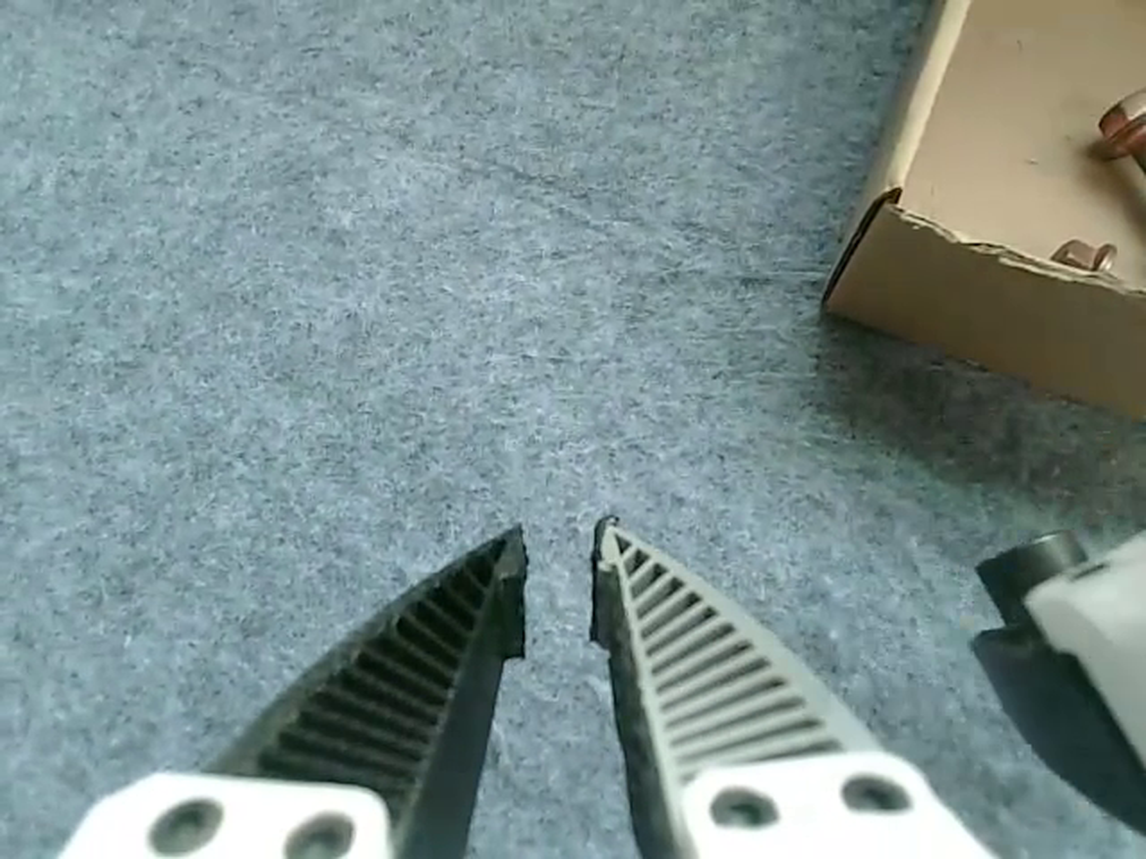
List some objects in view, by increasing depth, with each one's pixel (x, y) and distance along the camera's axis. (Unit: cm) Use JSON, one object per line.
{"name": "copper pipe fitting", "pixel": [1080, 255], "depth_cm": 19.0}
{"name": "copper pipe fitting", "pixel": [1123, 127], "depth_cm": 20.4}
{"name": "cardboard box", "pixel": [989, 231], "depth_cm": 21.1}

